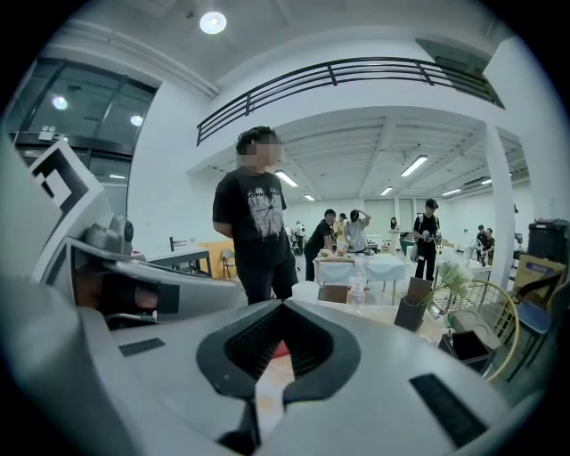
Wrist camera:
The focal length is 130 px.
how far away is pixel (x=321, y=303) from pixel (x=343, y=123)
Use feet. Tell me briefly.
About 7.9 feet.
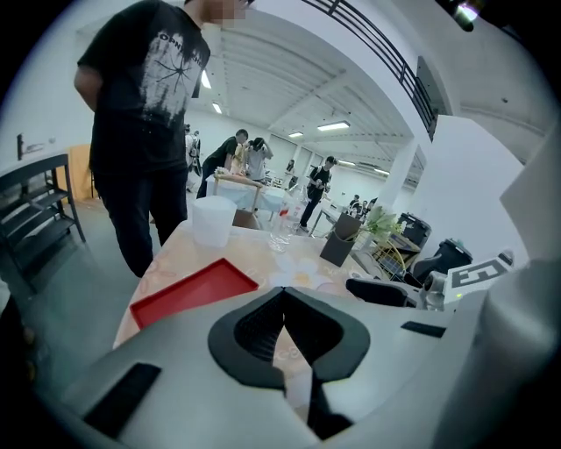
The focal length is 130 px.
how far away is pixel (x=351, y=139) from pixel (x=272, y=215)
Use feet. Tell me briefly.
About 10.8 feet.
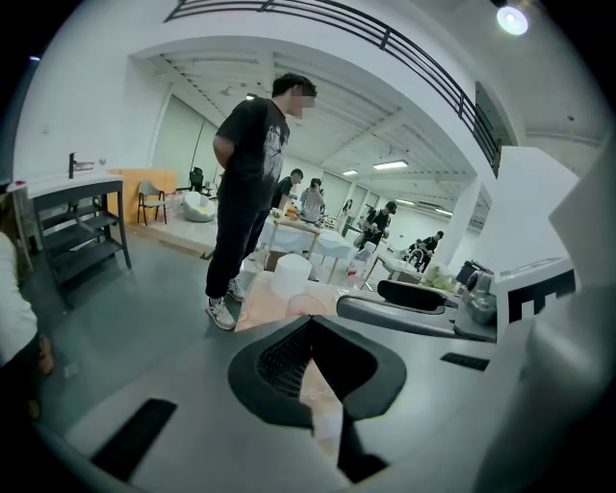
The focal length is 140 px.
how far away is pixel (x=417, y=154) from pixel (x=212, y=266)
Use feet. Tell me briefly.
About 12.4 feet.
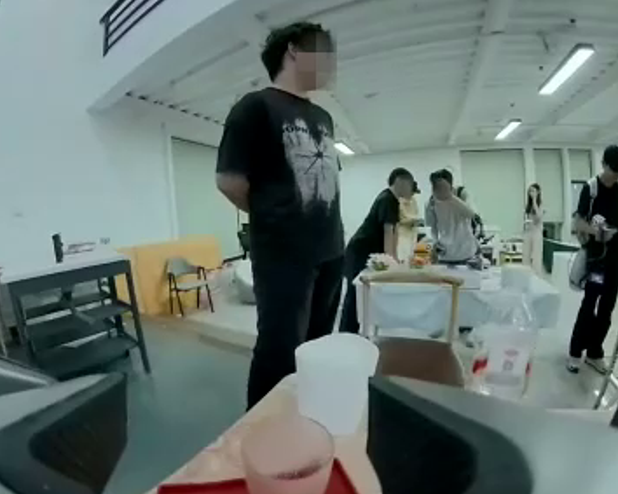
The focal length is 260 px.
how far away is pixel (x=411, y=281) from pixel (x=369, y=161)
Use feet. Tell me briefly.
About 14.1 feet.
